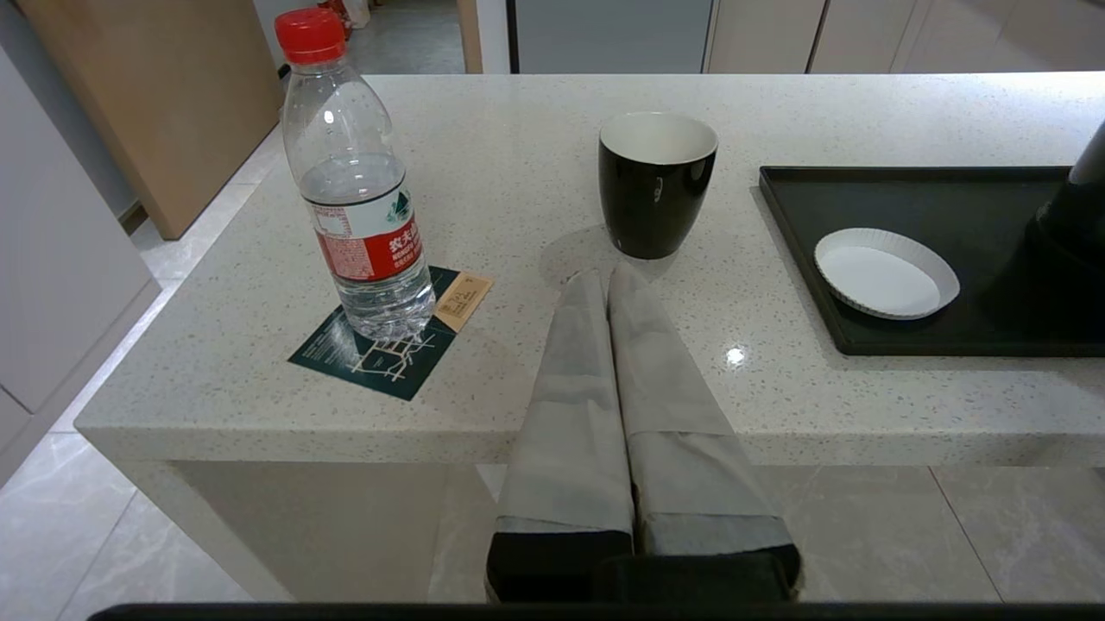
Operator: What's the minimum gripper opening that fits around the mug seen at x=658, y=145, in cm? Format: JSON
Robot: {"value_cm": 8.0}
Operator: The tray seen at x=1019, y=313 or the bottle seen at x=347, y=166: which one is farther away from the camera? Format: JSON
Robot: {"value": "tray"}
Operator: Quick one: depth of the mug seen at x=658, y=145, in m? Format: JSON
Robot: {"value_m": 0.469}
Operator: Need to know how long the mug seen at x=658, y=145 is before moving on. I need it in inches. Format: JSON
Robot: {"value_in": 4.8}
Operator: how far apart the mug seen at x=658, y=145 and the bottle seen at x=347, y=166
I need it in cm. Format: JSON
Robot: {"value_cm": 26.4}
